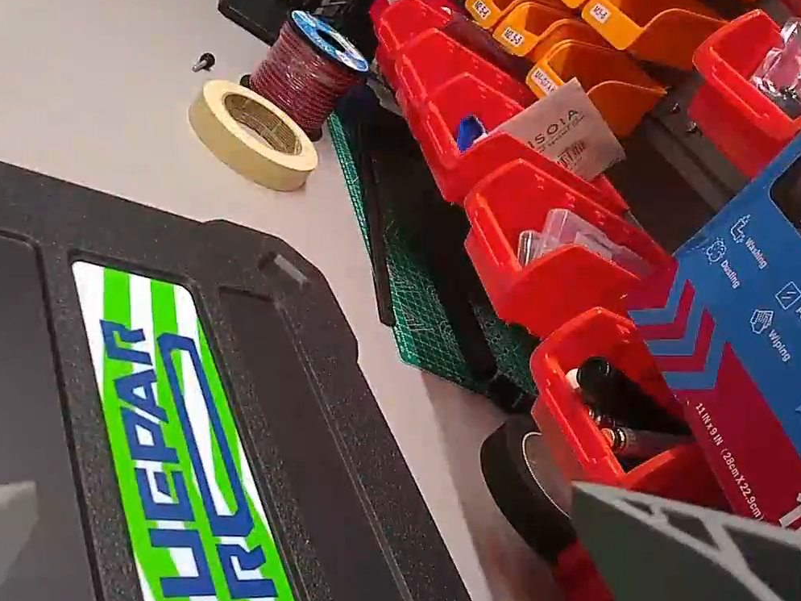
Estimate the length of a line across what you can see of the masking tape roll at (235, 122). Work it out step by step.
Actual size: about 11.1 cm
Edge pixels: (196, 99), (311, 173)
Size in the image = sqrt((311 - 196)^2 + (173 - 99)^2) = 137 px
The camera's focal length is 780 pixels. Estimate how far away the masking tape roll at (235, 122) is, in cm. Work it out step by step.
Depth = focal length * actual size / size in the image = 780 * 11.1 / 137 = 63.2 cm
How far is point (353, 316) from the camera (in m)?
0.572
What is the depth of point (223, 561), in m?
0.203
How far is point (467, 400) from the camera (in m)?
0.589
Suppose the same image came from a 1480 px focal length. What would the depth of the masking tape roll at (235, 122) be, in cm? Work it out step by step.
Depth = focal length * actual size / size in the image = 1480 * 11.1 / 137 = 119.9 cm
